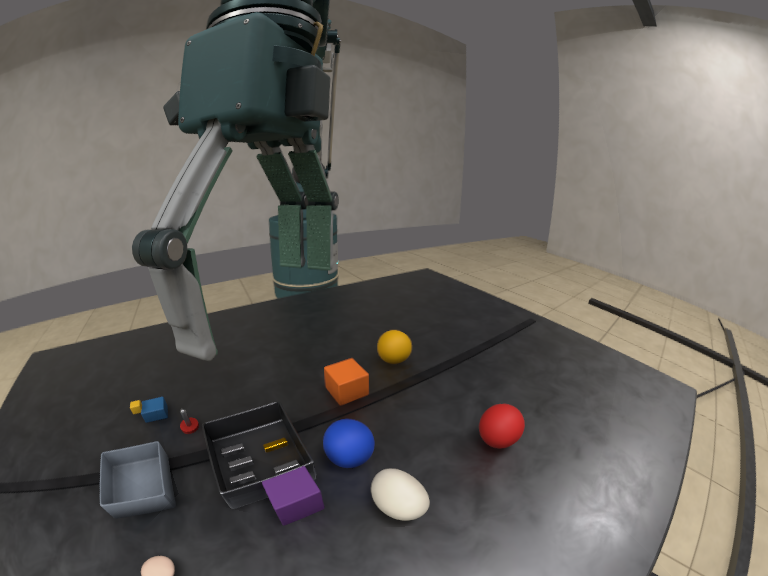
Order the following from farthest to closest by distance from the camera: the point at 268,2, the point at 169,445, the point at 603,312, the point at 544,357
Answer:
the point at 603,312, the point at 544,357, the point at 169,445, the point at 268,2

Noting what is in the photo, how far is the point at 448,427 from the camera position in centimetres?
42.0

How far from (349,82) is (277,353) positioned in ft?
18.238

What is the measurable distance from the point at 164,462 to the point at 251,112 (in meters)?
0.412

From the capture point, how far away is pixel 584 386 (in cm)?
48.7

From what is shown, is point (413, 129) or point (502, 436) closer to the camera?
point (502, 436)

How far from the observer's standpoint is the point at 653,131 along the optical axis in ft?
9.222

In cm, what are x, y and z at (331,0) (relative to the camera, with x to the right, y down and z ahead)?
(-95.4, -522.2, 370.8)

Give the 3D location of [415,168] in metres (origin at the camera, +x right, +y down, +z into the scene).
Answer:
(0.663, -2.516, 6.046)

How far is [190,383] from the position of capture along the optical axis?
18.38 inches

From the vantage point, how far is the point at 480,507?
28.7 cm

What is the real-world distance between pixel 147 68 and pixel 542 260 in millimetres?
6863

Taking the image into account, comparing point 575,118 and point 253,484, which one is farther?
point 575,118

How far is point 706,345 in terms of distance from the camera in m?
1.835

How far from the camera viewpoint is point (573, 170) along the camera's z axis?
164.13 inches

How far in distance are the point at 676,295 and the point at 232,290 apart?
5958mm

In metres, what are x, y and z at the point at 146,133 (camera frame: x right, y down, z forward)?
(-3.466, -2.255, 3.072)

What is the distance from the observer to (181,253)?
0.129 m

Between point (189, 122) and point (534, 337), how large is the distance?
753 mm

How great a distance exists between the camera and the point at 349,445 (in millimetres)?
324

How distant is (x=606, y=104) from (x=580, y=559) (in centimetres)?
558.2

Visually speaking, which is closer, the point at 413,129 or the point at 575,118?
the point at 575,118

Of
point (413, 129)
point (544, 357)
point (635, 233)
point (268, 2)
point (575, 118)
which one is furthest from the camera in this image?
point (413, 129)
